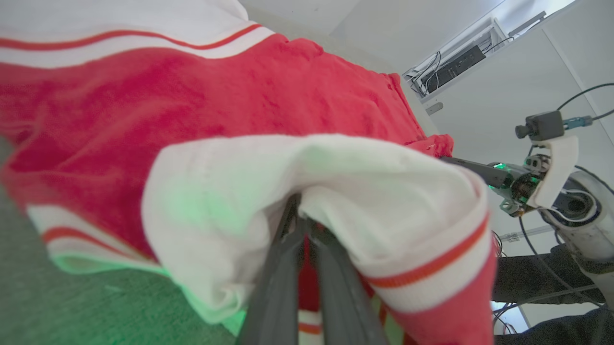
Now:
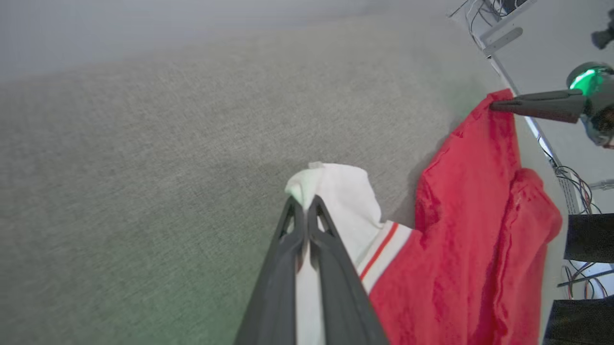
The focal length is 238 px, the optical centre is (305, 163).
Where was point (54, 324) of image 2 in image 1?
out of view
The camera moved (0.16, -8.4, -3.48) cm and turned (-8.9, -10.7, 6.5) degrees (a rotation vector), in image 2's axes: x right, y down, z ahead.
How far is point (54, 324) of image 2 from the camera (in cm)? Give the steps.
In image 1: out of view, so can't triangulate
Estimated depth ≈ 11.6 cm
